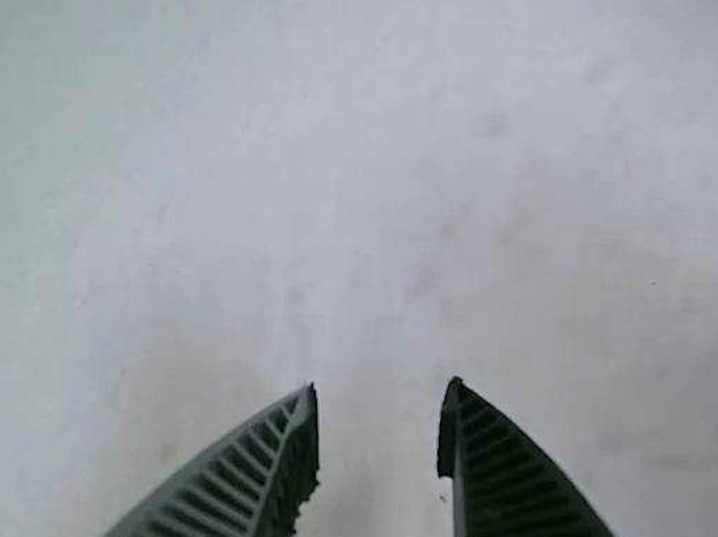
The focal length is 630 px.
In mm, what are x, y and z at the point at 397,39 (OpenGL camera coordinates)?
(14, 84, -237)

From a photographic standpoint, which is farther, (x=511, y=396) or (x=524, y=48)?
(x=524, y=48)

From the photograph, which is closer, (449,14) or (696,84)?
(696,84)

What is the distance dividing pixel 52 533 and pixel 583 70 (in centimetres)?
21.7

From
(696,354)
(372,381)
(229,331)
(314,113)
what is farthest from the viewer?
(314,113)

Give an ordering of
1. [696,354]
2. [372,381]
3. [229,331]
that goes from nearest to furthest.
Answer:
1. [696,354]
2. [372,381]
3. [229,331]

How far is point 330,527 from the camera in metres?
0.162

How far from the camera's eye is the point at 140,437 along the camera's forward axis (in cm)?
19.0

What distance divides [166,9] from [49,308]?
0.147m

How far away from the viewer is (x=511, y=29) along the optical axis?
0.223 meters

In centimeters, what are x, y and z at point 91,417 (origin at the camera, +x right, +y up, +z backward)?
(-8.5, -4.7, -19.9)

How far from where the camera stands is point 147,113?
0.259 m

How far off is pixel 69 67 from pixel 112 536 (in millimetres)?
258

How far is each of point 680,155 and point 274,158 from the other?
13.0cm

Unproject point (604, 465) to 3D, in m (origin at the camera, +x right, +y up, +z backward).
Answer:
(0.059, -0.047, -0.151)

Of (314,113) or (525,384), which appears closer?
(525,384)

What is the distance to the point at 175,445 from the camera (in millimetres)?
186

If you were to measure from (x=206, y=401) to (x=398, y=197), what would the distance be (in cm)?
8.8

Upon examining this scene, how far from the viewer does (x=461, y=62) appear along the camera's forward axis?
223 millimetres

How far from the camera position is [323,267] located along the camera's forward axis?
0.200 m

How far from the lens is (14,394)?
0.694 ft

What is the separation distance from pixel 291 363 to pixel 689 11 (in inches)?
6.60

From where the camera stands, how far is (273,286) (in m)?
0.202
